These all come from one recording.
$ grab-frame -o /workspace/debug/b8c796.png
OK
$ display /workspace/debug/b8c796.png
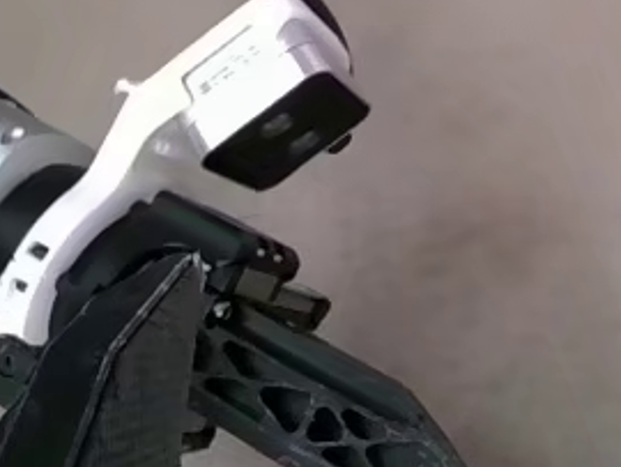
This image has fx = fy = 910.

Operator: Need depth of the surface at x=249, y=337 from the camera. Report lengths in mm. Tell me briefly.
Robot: Its depth is about 195 millimeters.
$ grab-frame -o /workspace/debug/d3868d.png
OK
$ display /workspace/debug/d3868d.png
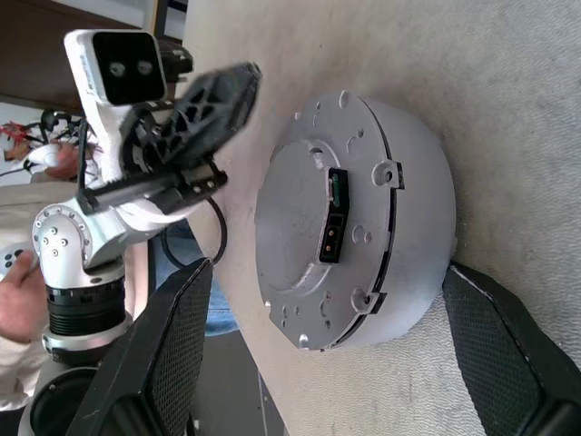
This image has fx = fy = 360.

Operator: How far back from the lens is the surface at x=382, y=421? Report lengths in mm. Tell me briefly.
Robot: 137 millimeters from the camera.
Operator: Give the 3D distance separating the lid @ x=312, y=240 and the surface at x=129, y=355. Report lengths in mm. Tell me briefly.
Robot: ~64 millimeters
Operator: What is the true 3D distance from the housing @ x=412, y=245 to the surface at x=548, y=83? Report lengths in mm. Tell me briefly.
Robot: Somewhere around 57 millimeters.
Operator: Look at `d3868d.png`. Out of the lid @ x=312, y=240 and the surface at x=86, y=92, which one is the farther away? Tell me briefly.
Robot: I'd go with the surface at x=86, y=92.
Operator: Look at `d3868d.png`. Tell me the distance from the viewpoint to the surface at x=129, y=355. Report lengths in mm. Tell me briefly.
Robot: It's 64 millimeters away.
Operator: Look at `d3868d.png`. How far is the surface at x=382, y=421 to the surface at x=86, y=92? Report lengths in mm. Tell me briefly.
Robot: It's about 209 millimeters.
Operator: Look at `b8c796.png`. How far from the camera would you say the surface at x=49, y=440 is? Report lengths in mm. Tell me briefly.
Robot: I'd estimate 74 millimeters.
